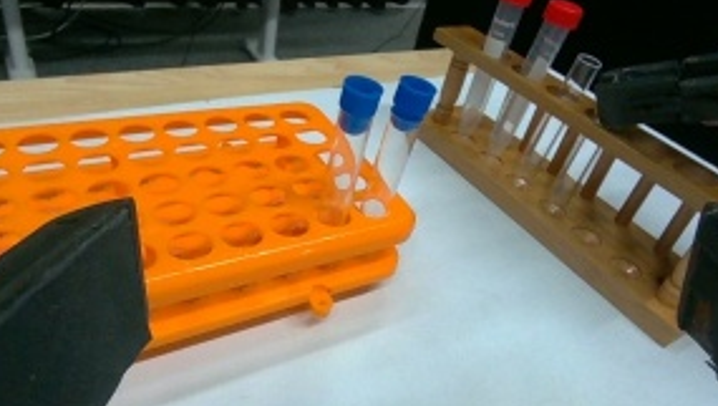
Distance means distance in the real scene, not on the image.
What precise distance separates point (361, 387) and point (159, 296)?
0.10 m

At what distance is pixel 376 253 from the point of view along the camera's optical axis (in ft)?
0.91

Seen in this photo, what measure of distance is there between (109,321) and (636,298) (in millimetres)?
303

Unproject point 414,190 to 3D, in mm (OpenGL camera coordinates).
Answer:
(38, 9, -376)

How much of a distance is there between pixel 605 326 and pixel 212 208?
0.22m

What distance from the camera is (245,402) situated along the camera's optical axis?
22.7 centimetres

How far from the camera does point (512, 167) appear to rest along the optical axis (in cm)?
39.7

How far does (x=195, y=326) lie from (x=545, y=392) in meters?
0.17

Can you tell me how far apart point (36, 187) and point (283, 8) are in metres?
2.28

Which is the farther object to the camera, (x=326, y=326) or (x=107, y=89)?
(x=107, y=89)

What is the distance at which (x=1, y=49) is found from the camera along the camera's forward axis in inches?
65.46

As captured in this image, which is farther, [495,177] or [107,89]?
[107,89]

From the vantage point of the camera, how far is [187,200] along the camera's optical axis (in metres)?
0.25

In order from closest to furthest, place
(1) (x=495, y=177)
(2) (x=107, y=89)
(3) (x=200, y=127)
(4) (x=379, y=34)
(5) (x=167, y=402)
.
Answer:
(5) (x=167, y=402)
(3) (x=200, y=127)
(1) (x=495, y=177)
(2) (x=107, y=89)
(4) (x=379, y=34)

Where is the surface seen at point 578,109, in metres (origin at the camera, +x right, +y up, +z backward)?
(0.130, 0.055, -0.324)

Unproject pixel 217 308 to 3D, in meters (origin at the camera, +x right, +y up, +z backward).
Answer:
(-0.060, -0.045, -0.234)

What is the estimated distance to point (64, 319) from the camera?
6.7cm

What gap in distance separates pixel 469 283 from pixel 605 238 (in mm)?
105

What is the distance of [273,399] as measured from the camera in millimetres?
231

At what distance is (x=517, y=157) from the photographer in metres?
0.41

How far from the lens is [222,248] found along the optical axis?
227 millimetres

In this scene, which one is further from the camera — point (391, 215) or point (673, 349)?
point (673, 349)

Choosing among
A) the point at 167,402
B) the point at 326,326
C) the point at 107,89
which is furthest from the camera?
the point at 107,89
